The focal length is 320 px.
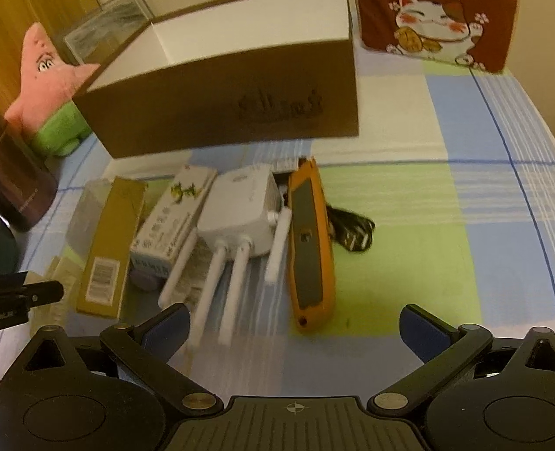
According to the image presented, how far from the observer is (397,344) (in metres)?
0.212

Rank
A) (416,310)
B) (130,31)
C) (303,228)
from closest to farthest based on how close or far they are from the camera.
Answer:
1. (416,310)
2. (303,228)
3. (130,31)

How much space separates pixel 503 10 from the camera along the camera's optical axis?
0.917ft

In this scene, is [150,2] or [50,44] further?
[150,2]

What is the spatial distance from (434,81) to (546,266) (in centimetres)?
28.5

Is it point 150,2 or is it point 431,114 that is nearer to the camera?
point 431,114

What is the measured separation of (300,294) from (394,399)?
0.175 metres

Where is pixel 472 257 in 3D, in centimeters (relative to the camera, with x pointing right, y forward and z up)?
(16.0, 23.4, -2.6)

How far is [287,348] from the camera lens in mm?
229

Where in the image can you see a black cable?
(350, 230)

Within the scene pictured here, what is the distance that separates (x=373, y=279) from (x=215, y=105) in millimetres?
237

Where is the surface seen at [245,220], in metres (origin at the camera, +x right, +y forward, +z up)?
(-0.024, 0.243, 0.003)

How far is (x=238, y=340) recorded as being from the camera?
0.241m

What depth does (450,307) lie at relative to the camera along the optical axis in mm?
215

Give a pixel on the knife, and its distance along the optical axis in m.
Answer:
(311, 250), 0.242 m

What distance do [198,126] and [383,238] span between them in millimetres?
239

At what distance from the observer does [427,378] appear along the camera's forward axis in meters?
0.062

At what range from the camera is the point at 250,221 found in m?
0.242

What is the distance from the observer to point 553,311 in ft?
0.605
